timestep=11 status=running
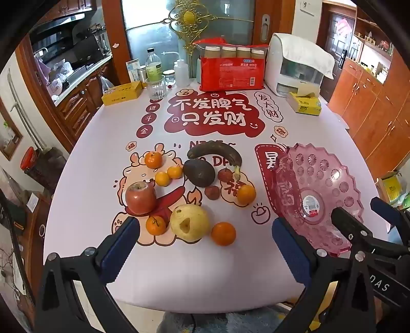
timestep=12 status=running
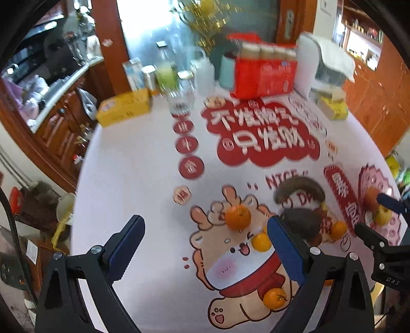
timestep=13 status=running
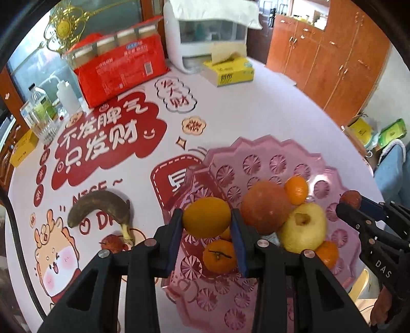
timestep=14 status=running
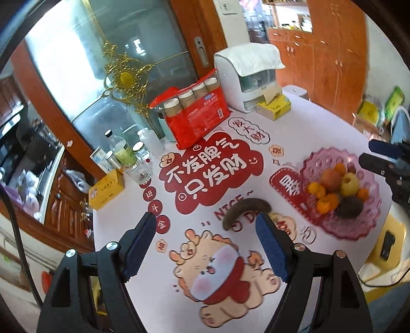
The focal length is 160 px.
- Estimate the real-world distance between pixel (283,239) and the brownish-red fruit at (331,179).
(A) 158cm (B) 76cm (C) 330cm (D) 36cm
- D
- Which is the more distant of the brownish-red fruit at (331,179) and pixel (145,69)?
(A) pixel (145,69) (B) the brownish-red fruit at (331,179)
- A
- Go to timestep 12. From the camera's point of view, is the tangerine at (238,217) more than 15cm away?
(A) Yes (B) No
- A
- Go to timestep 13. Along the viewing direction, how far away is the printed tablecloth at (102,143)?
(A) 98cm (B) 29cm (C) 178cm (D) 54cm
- B
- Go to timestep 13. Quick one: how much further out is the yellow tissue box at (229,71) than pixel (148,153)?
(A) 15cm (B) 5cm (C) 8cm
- C
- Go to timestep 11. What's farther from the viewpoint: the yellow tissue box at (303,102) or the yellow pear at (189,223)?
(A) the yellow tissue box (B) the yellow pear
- A
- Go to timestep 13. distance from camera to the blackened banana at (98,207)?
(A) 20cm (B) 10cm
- A
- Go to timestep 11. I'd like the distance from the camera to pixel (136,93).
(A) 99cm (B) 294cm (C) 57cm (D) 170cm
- C
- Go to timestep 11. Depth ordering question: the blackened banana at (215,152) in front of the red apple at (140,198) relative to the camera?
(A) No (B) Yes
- A
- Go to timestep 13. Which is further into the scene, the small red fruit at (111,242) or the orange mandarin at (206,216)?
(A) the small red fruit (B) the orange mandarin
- A
